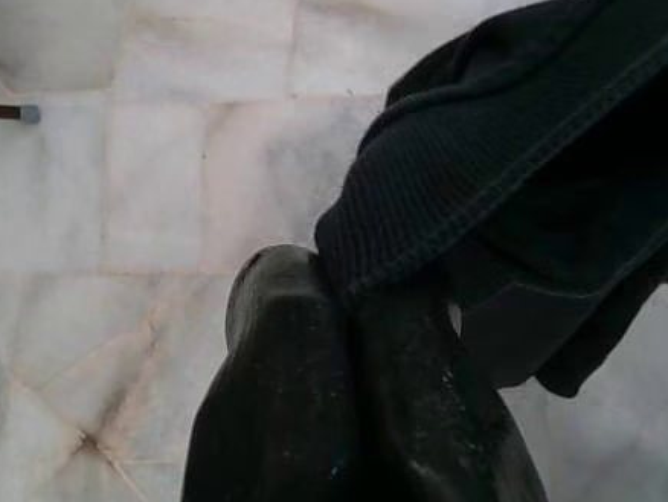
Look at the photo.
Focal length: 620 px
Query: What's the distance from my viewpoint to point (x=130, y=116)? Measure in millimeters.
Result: 847 millimeters
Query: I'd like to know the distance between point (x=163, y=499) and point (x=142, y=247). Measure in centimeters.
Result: 31 centimeters
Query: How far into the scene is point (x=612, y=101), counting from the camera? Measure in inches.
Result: 3 inches
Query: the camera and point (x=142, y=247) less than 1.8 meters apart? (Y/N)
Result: Y
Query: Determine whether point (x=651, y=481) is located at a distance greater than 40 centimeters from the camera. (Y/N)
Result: Y
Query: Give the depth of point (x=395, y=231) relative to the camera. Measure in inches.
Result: 3 inches
